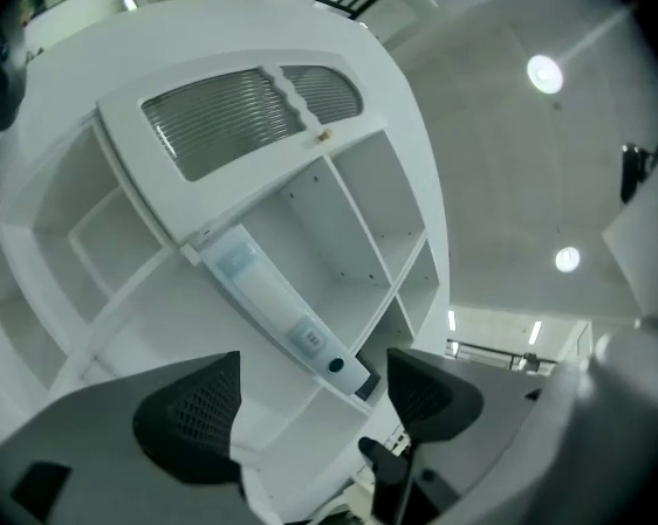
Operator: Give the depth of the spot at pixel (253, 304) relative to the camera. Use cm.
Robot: Looks like 18.5 centimeters.
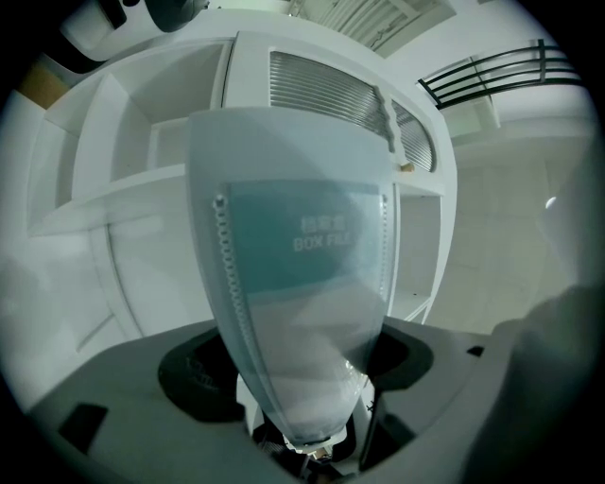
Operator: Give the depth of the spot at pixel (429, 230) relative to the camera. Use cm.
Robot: Looks like 44.6 centimeters.
